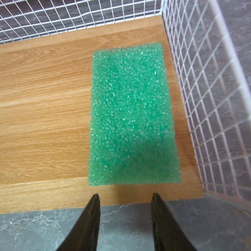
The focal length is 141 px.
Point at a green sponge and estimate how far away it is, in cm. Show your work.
Position in the image: (131, 112)
Opposite edges: (130, 47), (134, 184)
Span in the image = sqrt((134 - 130)^2 + (184 - 47)^2) = 137 px
Actual span ≈ 11.4 cm
Depth = focal length * actual span / span in the image = 141 * 11.4 / 137 = 11.7 cm
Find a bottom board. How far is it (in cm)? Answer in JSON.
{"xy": [12, 108], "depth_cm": 15.4}
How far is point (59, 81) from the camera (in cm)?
15.7
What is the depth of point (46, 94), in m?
0.154
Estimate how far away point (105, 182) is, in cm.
10.3
